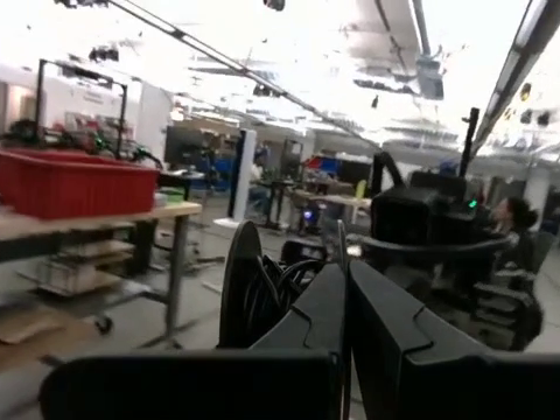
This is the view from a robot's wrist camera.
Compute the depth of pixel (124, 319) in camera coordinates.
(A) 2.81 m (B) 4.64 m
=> (A) 2.81 m
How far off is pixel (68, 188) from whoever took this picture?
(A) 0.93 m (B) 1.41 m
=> (B) 1.41 m
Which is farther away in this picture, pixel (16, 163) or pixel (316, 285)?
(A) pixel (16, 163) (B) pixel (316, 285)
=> (A) pixel (16, 163)
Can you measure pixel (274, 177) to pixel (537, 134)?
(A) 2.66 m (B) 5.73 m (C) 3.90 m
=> (C) 3.90 m
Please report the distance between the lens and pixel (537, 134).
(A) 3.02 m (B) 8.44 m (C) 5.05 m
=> (C) 5.05 m
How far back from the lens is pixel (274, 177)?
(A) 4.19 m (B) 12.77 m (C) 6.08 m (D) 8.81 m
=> (C) 6.08 m
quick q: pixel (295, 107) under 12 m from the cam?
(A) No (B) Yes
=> (B) Yes
